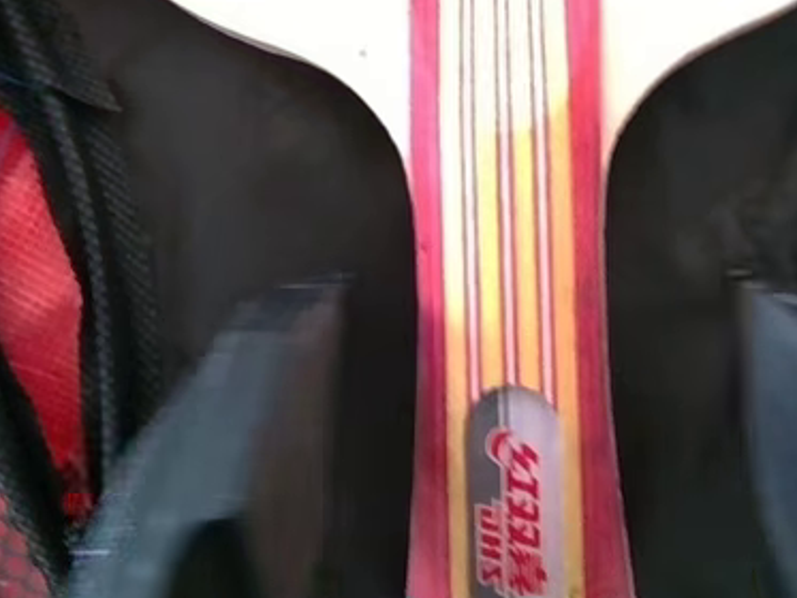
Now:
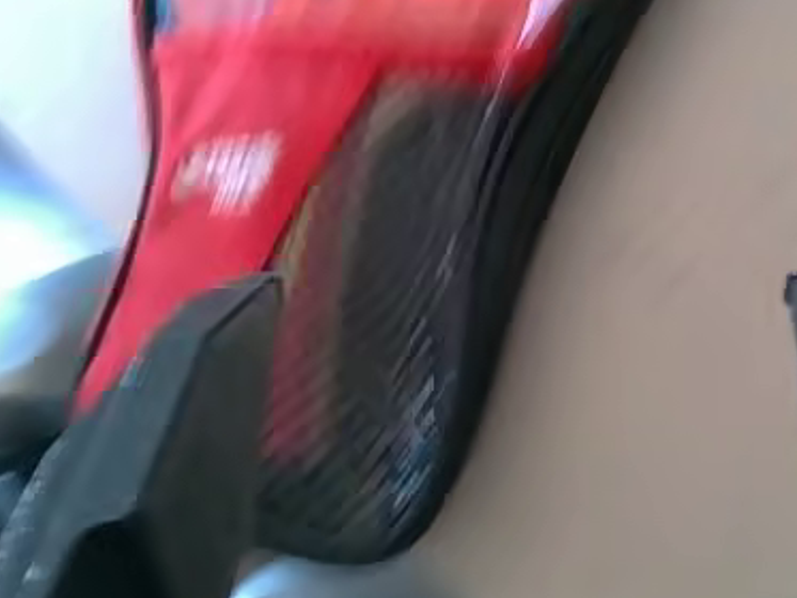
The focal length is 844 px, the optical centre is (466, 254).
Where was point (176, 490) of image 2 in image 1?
on the gripper
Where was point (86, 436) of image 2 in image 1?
on the gripper
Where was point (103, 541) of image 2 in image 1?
on the gripper
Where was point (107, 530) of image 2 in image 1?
on the gripper
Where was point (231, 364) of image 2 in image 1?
on the gripper
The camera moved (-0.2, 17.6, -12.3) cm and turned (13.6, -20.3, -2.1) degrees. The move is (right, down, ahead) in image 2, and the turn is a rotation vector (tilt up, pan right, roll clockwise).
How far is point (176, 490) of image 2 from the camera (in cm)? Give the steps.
Same point in image 1: it moves with the camera, so can't triangulate
Depth ≈ 8.0 cm
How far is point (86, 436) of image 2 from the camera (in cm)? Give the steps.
Same point in image 1: it moves with the camera, so can't triangulate
Depth ≈ 8.2 cm
